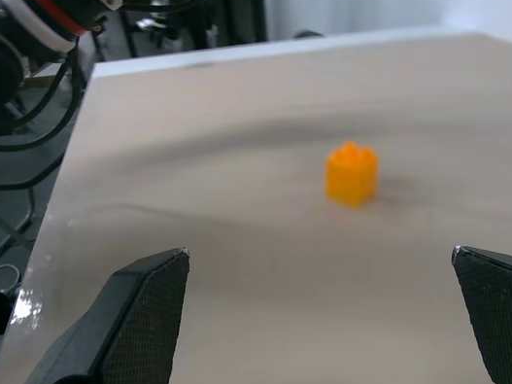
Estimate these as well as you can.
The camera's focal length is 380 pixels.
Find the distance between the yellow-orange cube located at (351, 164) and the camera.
Somewhere near 29.6 cm.
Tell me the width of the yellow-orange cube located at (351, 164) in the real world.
Around 4.1 cm, I'd say.
